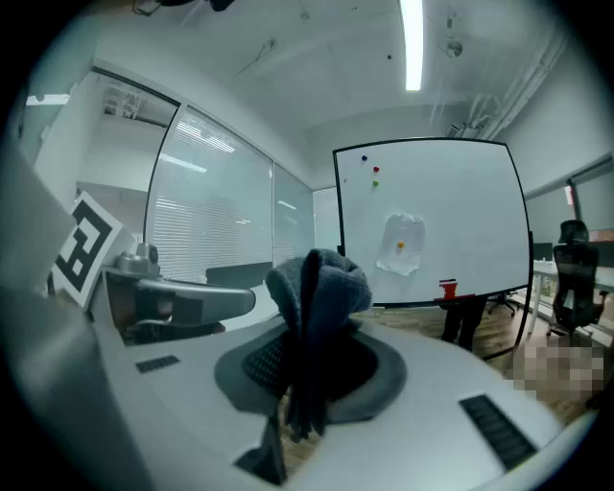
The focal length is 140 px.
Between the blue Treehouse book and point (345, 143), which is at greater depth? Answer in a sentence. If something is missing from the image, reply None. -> None
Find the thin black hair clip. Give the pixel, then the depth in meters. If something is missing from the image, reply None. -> None
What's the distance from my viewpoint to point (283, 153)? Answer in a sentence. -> It's about 2.00 metres away.
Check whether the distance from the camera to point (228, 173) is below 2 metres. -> Yes
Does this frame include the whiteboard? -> Yes
